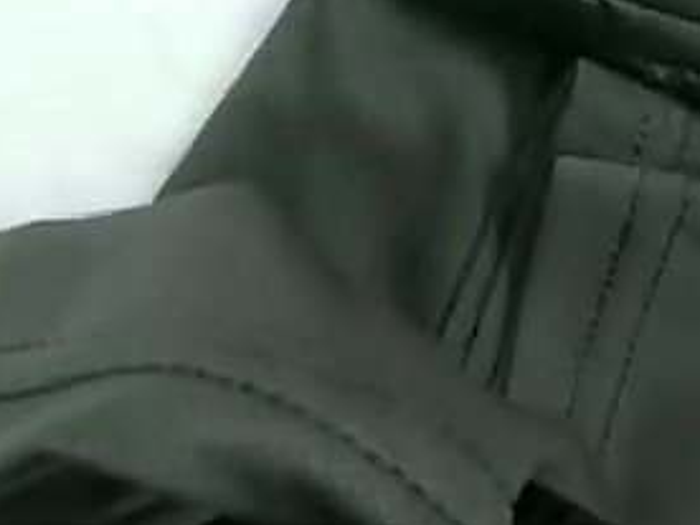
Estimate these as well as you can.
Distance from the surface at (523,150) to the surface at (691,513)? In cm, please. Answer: Somewhere around 6 centimetres.
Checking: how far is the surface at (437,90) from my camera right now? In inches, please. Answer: It's 7 inches away.
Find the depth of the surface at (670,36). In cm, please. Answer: Estimated at 16 centimetres.
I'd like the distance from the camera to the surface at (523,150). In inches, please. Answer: The surface at (523,150) sits about 7 inches away.
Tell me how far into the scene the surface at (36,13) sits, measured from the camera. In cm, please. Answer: It's 20 centimetres away.
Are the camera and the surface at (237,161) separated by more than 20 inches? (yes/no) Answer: No
